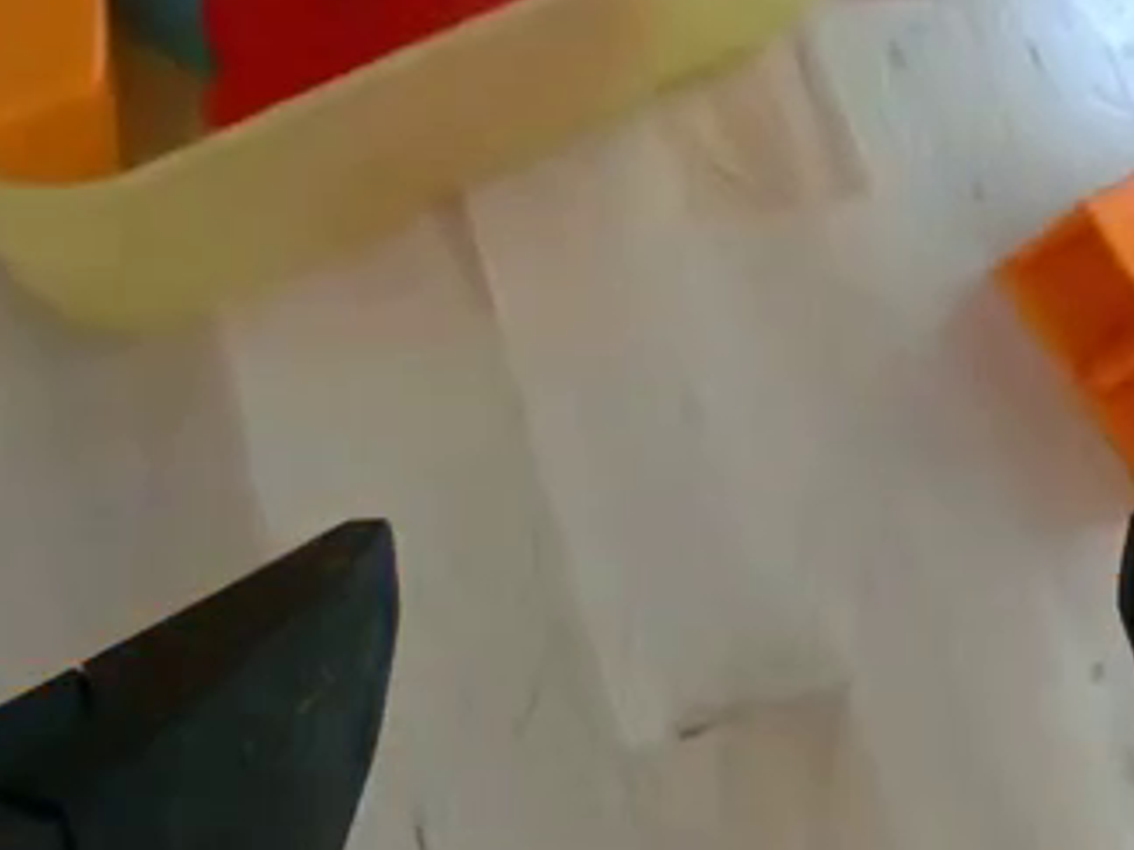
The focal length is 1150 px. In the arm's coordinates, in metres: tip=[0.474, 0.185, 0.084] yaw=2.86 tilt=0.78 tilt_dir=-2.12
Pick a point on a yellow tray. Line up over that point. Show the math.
Yellow tray: at (246, 201)
Where the gripper would land: (608, 697)
Error right in the image: about -0.060 m
Error up in the image: about 0.057 m
Image right, in the arm's axes = (cos(yaw), sin(yaw)) = (cos(2.86), sin(2.86)) = (-0.961, 0.278)
Image up, in the arm's axes = (-sin(yaw), cos(yaw)) = (-0.278, -0.961)
Move = error right * image right + error up * image up = -0.060 * (-0.961, 0.278) + 0.057 * (-0.278, -0.961) = (0.042, -0.071) m
Goal = tip + move = (0.474, 0.185) + (0.042, -0.071) = (0.516, 0.114) m
Length of the move = sqrt(0.042^2 + (-0.071)^2) = 0.082 m
Lined up already (within 0.02 m)? 0.082 >= 0.02, so no
